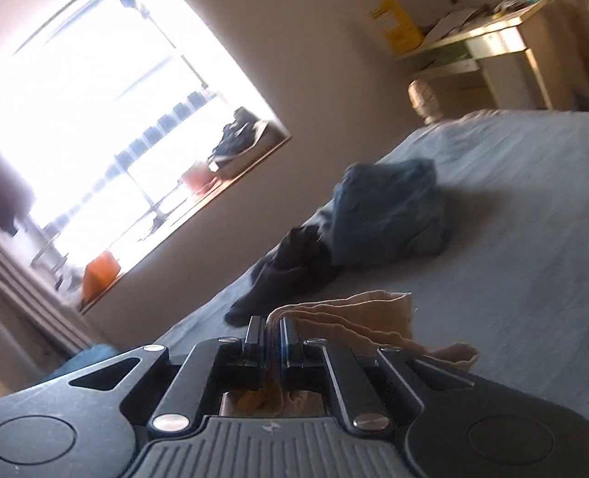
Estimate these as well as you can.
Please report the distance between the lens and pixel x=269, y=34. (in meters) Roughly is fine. Depth: 1.40 m.
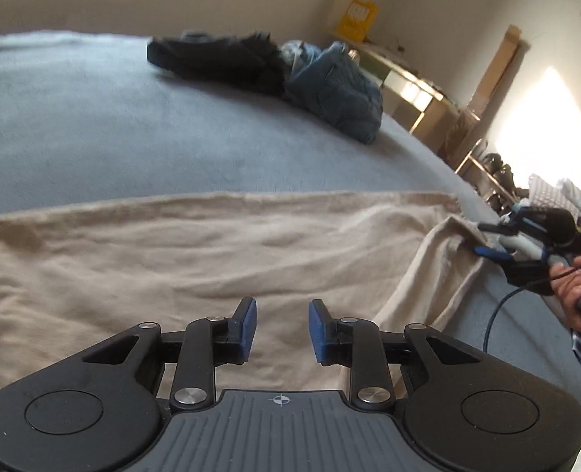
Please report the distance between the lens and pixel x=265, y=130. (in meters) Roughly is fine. Depth: 0.44 m.
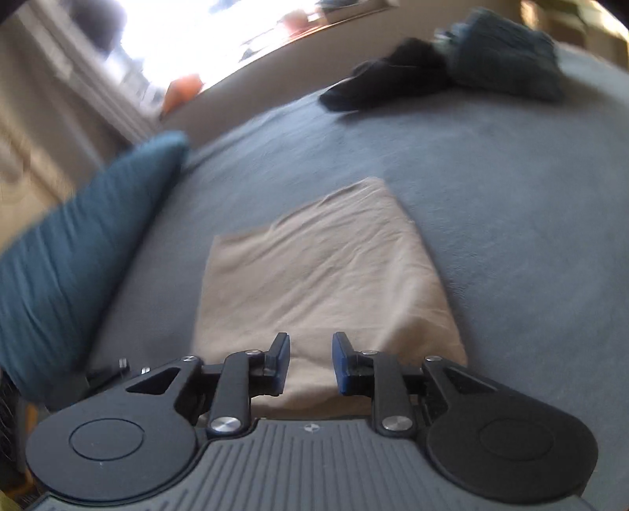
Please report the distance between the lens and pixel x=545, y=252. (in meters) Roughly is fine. Depth: 0.21 m.
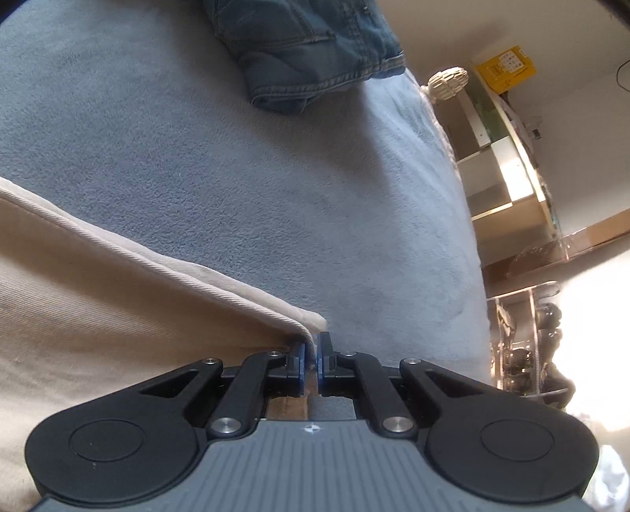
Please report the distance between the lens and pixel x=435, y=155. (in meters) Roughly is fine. Depth: 0.48 m.
